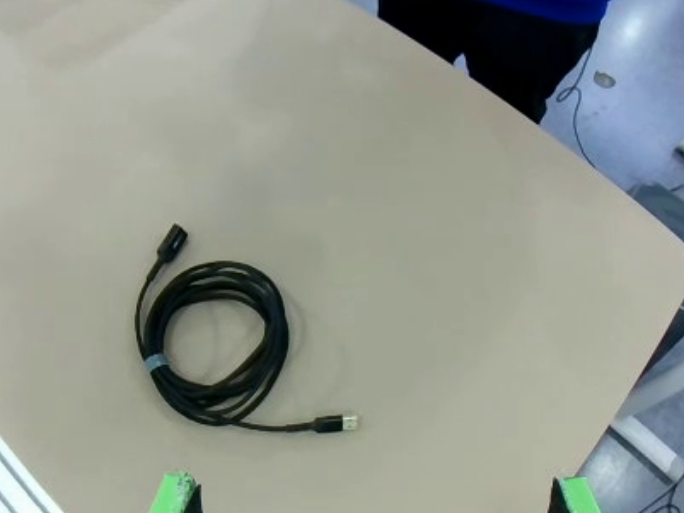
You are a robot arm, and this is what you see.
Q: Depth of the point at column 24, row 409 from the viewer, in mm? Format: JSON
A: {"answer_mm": 476}
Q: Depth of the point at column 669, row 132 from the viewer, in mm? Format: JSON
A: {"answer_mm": 1878}
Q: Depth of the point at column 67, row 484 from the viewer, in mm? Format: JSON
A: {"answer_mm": 451}
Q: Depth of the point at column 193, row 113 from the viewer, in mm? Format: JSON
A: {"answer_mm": 628}
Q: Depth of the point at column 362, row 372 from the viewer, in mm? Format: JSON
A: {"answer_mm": 514}
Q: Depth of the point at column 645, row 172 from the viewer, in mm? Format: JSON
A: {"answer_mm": 1786}
